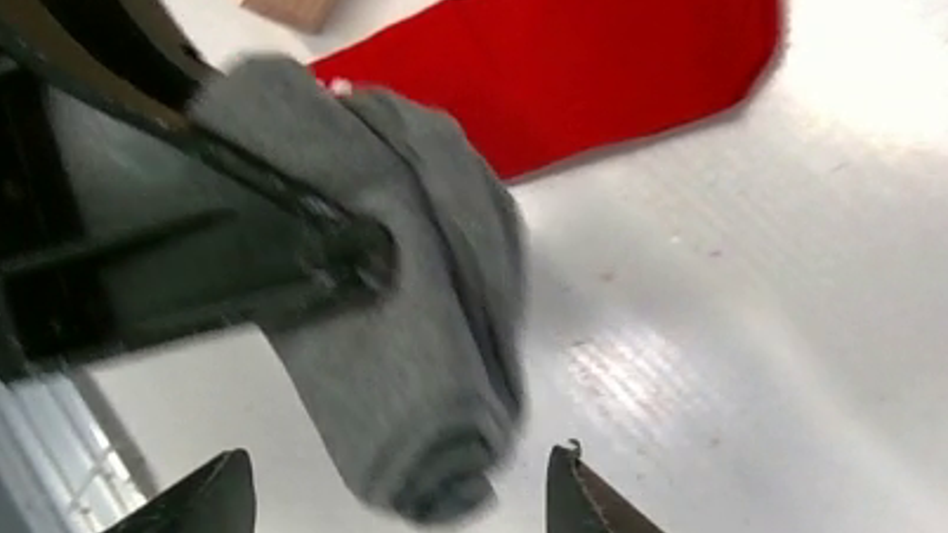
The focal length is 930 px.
Question: Moving the grey sock at pixel (406, 380) only sideways to close the gap with the red sock at pixel (633, 34), does it go right or left?
Answer: right

Question: If I put my fingers on the right side of the red sock at pixel (633, 34), from the camera's view, are they between the red sock at pixel (633, 34) and the grey sock at pixel (406, 380)?
Answer: no

